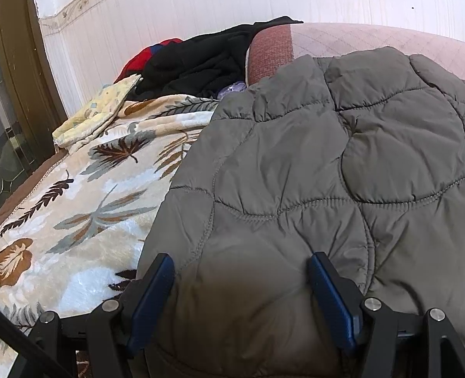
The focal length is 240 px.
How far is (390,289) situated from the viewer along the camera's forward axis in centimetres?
8.5

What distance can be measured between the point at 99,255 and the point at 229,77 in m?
0.46

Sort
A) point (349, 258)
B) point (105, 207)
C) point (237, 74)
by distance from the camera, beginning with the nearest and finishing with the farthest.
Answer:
point (349, 258)
point (105, 207)
point (237, 74)

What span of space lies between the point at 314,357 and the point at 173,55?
663mm

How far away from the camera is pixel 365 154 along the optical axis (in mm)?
130

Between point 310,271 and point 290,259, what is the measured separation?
0.043ft

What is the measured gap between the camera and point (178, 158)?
0.36 m

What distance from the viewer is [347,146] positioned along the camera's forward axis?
142 millimetres

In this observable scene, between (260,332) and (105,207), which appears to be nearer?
(260,332)

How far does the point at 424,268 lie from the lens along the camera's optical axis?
0.08 m

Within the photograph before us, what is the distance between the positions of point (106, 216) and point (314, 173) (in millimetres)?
266

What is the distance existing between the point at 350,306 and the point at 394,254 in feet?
0.15

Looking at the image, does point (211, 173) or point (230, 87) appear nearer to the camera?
point (211, 173)

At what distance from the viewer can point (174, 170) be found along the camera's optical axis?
343 mm

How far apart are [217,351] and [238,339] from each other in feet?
0.04

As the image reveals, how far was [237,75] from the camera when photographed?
0.50 metres

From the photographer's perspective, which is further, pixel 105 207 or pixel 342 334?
pixel 105 207

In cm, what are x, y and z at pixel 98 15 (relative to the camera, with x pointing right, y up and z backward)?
(-51.9, 66.4, -61.9)

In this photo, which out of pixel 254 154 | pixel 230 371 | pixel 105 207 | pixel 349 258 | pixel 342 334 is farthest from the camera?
pixel 105 207

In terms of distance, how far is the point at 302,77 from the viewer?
20.1cm

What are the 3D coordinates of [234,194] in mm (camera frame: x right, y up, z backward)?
(1, -3, -154)

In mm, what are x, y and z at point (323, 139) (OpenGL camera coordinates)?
(62, 34, -153)

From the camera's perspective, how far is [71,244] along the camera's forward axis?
250mm
